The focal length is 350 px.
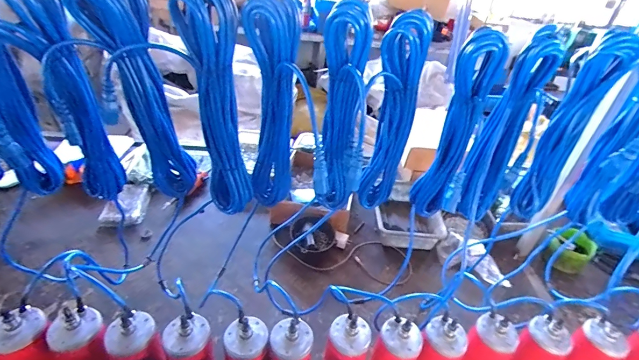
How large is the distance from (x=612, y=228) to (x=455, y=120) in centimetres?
91.6

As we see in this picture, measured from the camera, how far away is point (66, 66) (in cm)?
46.2

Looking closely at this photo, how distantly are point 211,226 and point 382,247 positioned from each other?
0.496 metres

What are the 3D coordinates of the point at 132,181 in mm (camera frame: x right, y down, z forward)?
(-554, 4, 1060)

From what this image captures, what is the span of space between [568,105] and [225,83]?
54.0 centimetres

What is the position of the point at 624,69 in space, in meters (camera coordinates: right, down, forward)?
(0.440, -0.159, 0.485)

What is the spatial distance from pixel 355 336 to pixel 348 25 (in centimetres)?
50.0

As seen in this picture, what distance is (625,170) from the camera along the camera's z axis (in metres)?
0.630

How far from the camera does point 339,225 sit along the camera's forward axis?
40.19 inches

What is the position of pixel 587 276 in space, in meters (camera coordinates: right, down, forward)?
(0.796, 0.286, 1.014)

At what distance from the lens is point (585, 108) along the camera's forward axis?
0.542 metres

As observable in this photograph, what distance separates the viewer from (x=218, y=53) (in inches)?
18.39

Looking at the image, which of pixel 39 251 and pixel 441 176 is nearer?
pixel 441 176

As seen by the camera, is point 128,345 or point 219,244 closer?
point 128,345

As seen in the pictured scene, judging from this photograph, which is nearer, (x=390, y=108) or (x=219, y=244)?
(x=390, y=108)

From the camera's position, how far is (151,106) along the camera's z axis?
1.691 ft

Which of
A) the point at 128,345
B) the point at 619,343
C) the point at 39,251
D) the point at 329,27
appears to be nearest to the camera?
the point at 329,27

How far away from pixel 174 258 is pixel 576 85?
0.916 m

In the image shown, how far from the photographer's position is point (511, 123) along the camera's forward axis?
55.6 centimetres

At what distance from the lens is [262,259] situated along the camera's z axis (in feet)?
2.954

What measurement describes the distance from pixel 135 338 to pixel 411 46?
61.6 cm

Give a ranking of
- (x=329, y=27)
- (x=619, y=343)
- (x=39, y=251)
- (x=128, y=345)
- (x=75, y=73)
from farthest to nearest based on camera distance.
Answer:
(x=39, y=251), (x=619, y=343), (x=128, y=345), (x=75, y=73), (x=329, y=27)

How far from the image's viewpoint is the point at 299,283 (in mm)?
913
